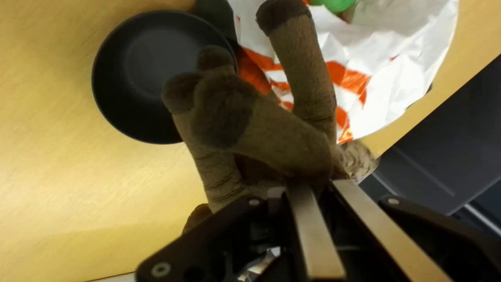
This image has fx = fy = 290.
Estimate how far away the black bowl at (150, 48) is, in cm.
34.5
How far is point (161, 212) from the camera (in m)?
0.562
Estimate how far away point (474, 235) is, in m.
0.100
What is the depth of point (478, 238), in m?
0.099
